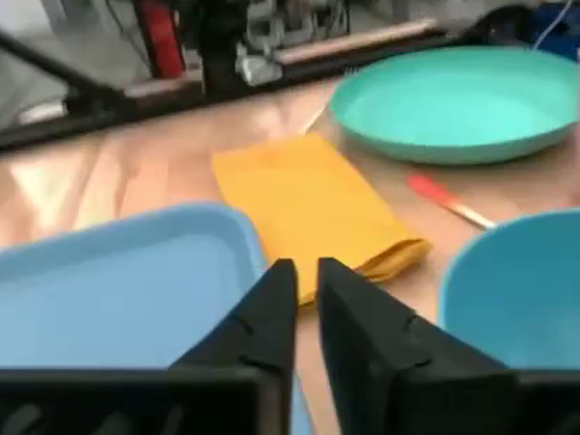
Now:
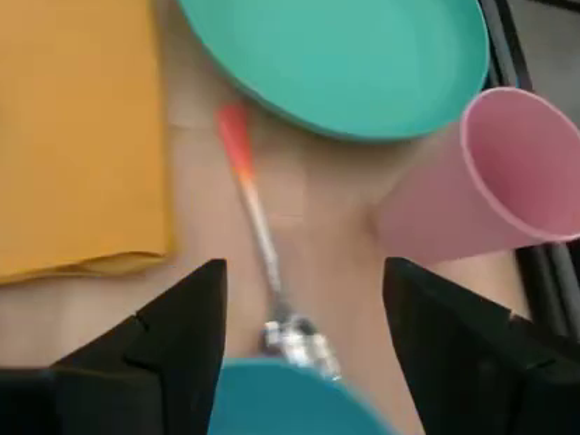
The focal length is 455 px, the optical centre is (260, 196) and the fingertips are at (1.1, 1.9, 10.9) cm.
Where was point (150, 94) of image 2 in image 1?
[362, 182]
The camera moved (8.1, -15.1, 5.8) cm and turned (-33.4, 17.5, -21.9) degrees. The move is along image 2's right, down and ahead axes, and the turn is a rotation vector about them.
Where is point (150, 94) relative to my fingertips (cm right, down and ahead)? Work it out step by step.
Same point in image 1: (362, 182)
Lens distortion: small
With the camera's turn undone = (362, 182) rotated by (33.4, -17.5, 21.9) degrees = (282, -93)
Parallax in y = -93 − 94 = -187 px
Pixels from centre = -93 − 196 = -289 px
Depth = (focal length × move down − pixels from centre × move ahead) / parallax = (455 × (-15.1) − (-289) × 5.8) / (-187) = (-6870.5 − (-1676.2)) / (-187) = -5194.3 / (-187) = 27.8 cm
Right of the camera = (x − centre x) × depth / focal length = (150 − 260) × 27.8 / 455 = -6.7 cm
Down from the camera = (y − centre y) × depth / focal length = (94 − 196) × 27.8 / 455 = -6.2 cm
Offset = (right, down, depth) − fingertips = (-6.7, -6.2, 27.8) − (1.1, 1.9, 10.9) = (-7.8, -8.1, 16.9) cm
If I closed now, would that point be between the fingertips? no
